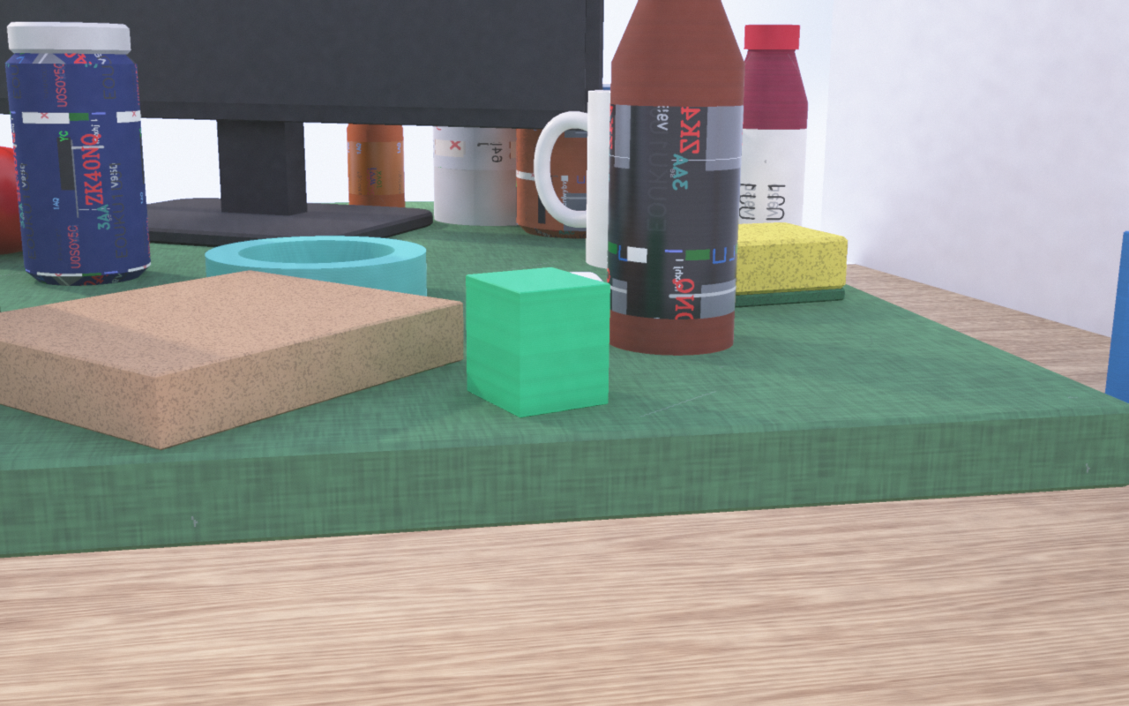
How big is the depth gap between the bottle at <376, 165> and the box at <216, 352> in centimeters?

54.3 cm

How big is the depth gap between the point at <1007, 561> and the block at <537, 340> in centimeters?

185.4 cm

How big is the depth gap between the point at <1013, 613> and the jar at <78, 153> in centimeters?

142.6 cm

How big is the depth gap between the point at <867, 702> and the point at <654, 68> in centimeters?

128.3 cm

How big is the depth gap between the point at <951, 506> and the point at <676, 681> in centimeters?

73.3 cm

